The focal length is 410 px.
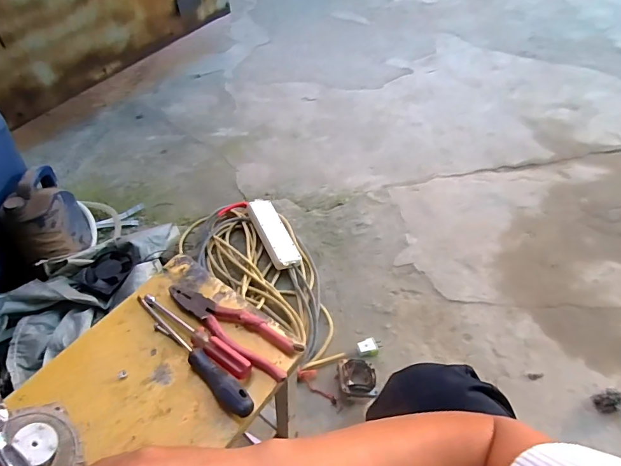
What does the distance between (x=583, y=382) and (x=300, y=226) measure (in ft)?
2.47

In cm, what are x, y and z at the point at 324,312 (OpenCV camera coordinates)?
(3.3, 20.0, 104.1)

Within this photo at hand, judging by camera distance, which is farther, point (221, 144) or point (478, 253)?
point (221, 144)

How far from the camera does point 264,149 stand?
4.936 ft

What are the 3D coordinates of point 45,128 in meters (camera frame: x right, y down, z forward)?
(-0.922, -0.362, 1.348)

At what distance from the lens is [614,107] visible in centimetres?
172.9

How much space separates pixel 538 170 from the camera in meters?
1.42

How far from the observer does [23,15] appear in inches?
44.70

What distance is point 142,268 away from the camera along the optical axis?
95.8 cm

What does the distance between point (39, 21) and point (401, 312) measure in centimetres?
134.8

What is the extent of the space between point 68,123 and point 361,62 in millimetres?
1287

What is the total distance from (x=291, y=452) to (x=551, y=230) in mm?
1205

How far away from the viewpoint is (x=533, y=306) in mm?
1072

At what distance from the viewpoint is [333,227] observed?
1213 millimetres

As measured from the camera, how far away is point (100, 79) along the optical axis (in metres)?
1.45

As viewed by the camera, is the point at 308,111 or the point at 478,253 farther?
the point at 308,111

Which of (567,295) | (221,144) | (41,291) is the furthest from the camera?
(221,144)

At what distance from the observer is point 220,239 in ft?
3.67

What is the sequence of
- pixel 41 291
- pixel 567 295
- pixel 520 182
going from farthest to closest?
pixel 520 182 → pixel 567 295 → pixel 41 291

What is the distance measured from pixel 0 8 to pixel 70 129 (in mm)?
415

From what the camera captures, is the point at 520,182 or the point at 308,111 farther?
the point at 308,111

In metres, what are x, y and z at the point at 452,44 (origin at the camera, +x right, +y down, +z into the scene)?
(0.651, -0.872, 1.989)

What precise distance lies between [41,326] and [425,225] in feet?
3.36
